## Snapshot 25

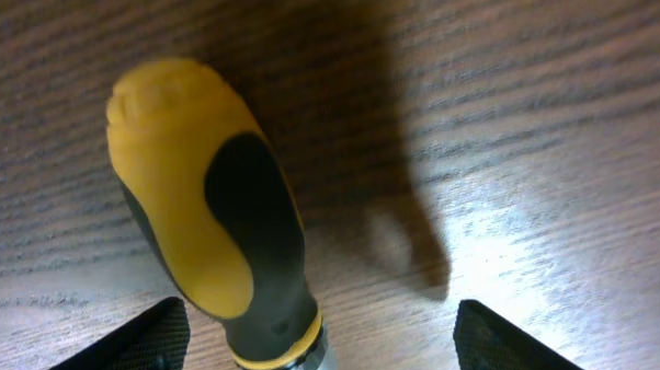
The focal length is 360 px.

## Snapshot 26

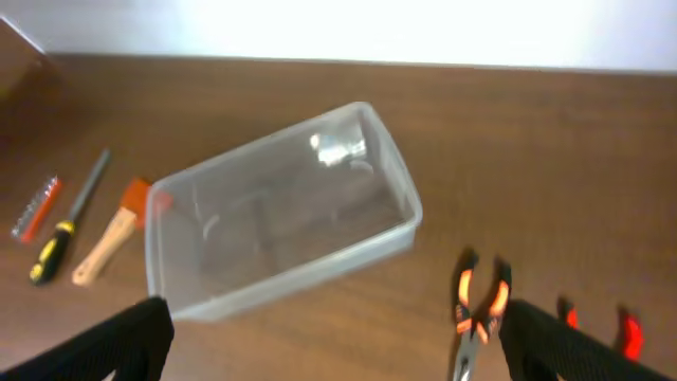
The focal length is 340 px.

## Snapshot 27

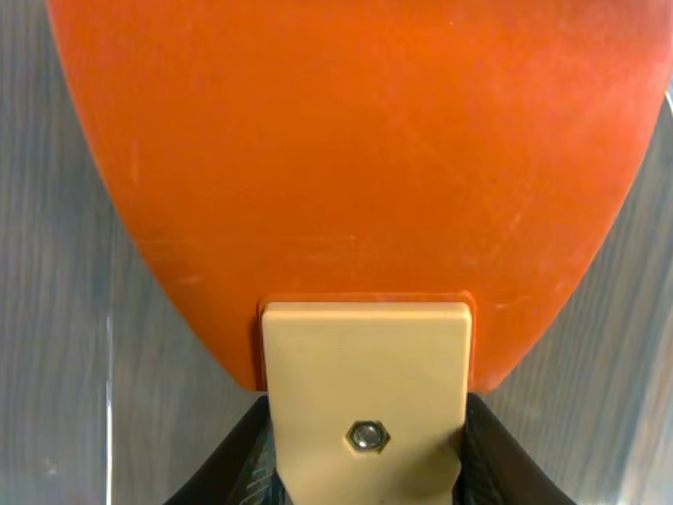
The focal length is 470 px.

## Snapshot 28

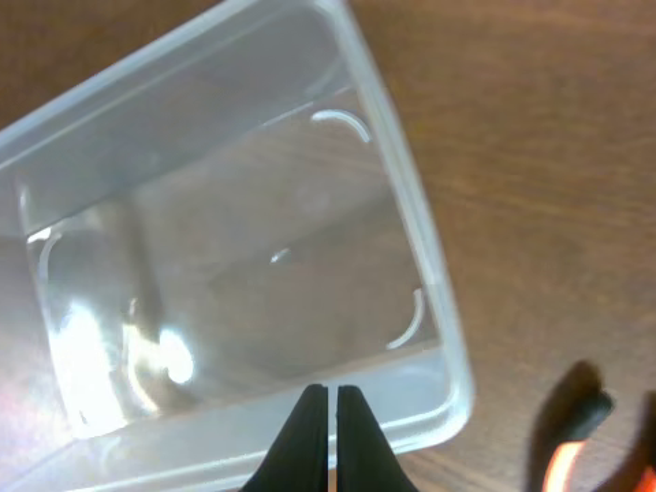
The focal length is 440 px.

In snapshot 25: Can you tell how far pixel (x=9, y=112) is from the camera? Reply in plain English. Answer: It's about 0.082 m away.
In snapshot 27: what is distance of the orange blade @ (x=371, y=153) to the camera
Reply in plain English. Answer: Estimated at 0.068 m.
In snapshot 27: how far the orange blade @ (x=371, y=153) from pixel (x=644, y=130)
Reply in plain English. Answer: Around 0.040 m.
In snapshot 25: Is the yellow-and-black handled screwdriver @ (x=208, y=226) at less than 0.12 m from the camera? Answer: Yes.
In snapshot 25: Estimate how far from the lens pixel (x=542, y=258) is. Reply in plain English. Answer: Looks like 0.102 m.
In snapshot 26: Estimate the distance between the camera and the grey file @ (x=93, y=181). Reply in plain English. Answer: Around 0.620 m.
